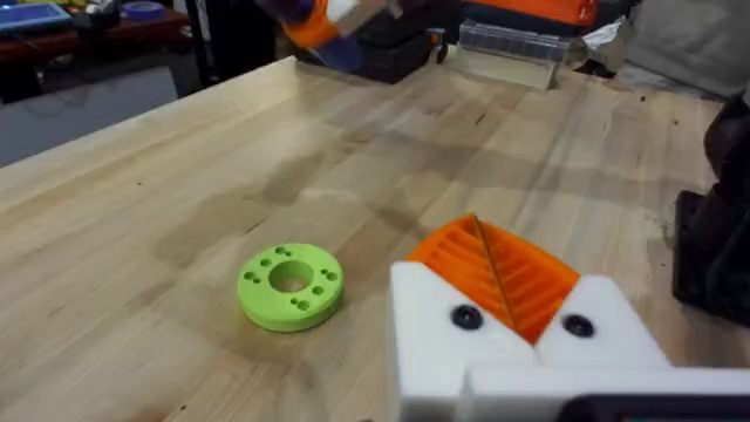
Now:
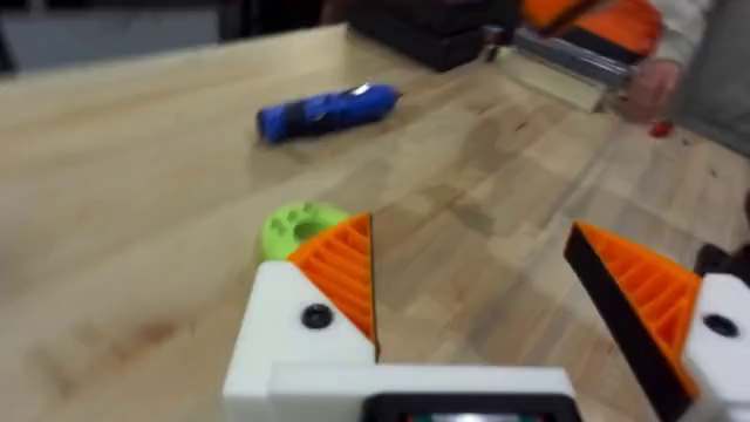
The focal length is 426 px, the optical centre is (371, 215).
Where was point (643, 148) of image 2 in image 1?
[603, 113]
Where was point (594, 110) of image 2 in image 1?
[549, 88]
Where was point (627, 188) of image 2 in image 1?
[594, 155]
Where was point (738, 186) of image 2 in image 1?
[700, 129]
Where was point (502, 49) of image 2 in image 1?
[450, 48]
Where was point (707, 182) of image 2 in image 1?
[671, 133]
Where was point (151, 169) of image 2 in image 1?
[121, 244]
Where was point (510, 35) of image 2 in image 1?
[456, 32]
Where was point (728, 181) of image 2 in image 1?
[690, 125]
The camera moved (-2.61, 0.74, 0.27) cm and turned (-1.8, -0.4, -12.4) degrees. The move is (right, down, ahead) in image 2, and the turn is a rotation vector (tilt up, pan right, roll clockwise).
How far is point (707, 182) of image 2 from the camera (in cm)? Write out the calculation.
In image 1: (671, 133)
Lens distortion: small
Corrected for the turn = (671, 133) rotated by (1.8, 0.4, 12.4) degrees = (689, 186)
Disparity in x = 689 - 707 = -18 px
Pixels from centre = 689 - 371 = 318 px
Depth = (focal length * move right - pixels from centre * move ahead) / disparity = (426 * (-2.61) - 318 * 0.27) / (-18) = (-1111.86 - 85.86) / (-18) = -1197.72 / (-18) = 66.5 cm
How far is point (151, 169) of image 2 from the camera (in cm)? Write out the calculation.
In image 1: (121, 244)
Lens distortion: small
Corrected for the turn = (121, 244) rotated by (1.8, 0.4, 12.4) degrees = (126, 177)
Disparity in x = 126 - 151 = -25 px
Pixels from centre = 126 - 371 = -245 px
Depth = (focal length * move right - pixels from centre * move ahead) / disparity = (426 * (-2.61) - (-245) * 0.27) / (-25) = (-1111.86 - (-66.15)) / (-25) = -1045.71 / (-25) = 41.8 cm
